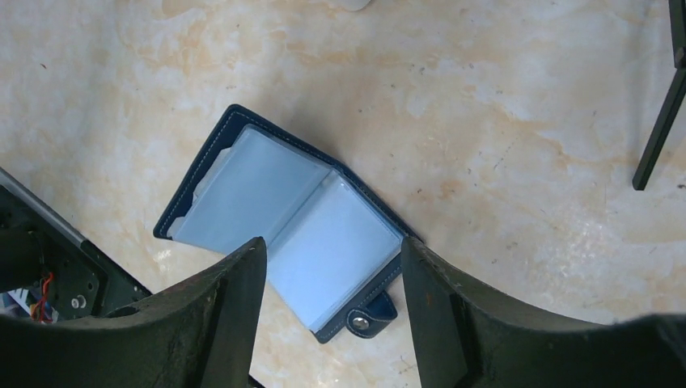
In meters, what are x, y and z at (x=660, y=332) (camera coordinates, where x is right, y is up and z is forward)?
(0.031, -0.013, 0.034)

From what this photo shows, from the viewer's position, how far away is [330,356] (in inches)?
10.03

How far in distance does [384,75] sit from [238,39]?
4.67 inches

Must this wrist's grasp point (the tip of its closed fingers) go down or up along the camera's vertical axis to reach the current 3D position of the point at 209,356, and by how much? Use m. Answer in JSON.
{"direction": "down", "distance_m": 0.018}

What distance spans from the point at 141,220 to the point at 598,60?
356mm

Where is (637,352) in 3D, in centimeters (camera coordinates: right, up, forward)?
(3.1, -1.6, 3.7)

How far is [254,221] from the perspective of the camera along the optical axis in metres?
0.232

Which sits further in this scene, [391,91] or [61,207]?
[61,207]

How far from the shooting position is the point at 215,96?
272mm

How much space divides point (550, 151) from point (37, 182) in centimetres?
47.6

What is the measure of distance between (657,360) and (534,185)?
0.588 ft

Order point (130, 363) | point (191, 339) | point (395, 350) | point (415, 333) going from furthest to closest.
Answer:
point (395, 350) → point (415, 333) → point (191, 339) → point (130, 363)

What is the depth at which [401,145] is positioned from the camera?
221 millimetres

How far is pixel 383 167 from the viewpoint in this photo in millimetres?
227

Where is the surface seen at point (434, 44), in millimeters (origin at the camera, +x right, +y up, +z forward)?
(55, 91, 208)

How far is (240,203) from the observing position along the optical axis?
0.713 feet

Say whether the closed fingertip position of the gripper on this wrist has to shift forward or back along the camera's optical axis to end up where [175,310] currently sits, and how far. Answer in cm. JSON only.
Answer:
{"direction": "back", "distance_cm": 7.6}

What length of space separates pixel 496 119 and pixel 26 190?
47.3 cm

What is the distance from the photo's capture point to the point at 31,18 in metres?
0.347

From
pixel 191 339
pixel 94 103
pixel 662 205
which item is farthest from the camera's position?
pixel 94 103

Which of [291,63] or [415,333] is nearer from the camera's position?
[415,333]

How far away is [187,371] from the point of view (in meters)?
0.071

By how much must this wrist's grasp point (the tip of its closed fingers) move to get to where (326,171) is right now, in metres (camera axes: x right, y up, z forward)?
(-0.007, 0.036, 0.079)

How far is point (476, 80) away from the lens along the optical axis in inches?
7.94

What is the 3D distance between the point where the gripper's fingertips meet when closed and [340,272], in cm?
8.9

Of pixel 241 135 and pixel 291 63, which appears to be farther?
pixel 291 63
